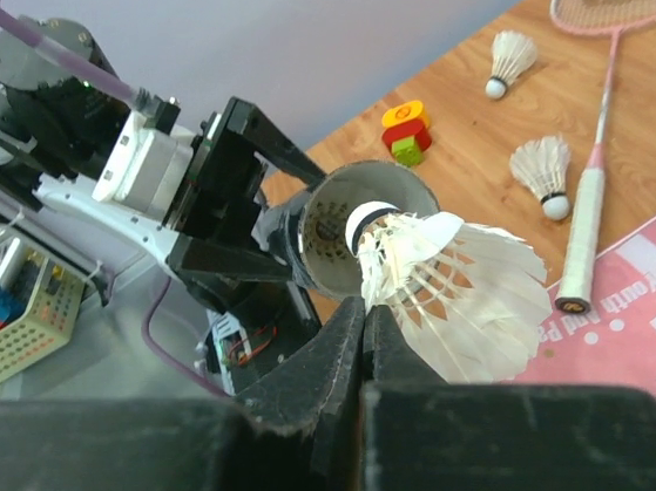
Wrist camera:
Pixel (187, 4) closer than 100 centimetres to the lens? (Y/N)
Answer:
Y
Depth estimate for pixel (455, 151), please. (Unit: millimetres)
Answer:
654 millimetres
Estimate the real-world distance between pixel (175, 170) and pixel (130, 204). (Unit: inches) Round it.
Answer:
1 inch
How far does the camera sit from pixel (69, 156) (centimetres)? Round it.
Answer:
37 centimetres
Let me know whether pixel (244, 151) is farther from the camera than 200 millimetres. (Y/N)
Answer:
Y
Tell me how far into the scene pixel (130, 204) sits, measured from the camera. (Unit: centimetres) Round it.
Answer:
26 centimetres
